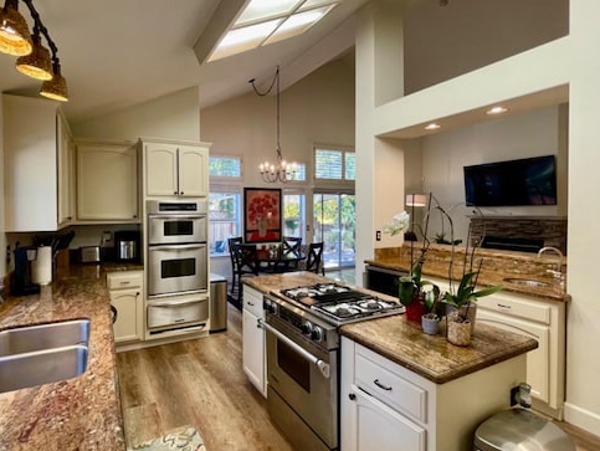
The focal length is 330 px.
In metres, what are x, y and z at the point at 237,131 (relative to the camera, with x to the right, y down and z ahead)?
(-1.29, -1.93, 6.64)

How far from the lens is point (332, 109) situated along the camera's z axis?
310 inches

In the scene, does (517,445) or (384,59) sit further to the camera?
(384,59)

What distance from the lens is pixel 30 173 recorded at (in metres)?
2.31

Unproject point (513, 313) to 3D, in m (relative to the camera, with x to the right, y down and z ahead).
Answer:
(1.51, 0.63, 2.63)

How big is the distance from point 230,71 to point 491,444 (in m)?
3.75

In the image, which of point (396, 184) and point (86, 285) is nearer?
point (86, 285)

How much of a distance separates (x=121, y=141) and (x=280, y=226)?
410 cm

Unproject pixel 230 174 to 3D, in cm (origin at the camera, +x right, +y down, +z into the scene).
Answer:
(-144, -104, 662)

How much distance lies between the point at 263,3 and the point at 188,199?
7.02ft

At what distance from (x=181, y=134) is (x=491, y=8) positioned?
517 centimetres

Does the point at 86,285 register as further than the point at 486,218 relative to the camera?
No

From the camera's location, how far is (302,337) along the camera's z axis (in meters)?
1.93

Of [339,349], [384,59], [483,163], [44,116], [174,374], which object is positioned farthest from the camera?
[483,163]

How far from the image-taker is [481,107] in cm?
285

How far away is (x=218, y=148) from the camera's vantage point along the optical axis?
6.40 metres

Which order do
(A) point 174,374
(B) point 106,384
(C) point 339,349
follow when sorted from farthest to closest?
(A) point 174,374
(C) point 339,349
(B) point 106,384

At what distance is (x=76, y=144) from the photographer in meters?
3.23

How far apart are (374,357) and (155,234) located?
265 cm

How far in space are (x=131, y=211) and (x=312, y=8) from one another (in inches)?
107

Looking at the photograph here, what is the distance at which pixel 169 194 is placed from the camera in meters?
3.47

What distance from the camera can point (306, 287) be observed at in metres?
2.42

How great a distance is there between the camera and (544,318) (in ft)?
8.16
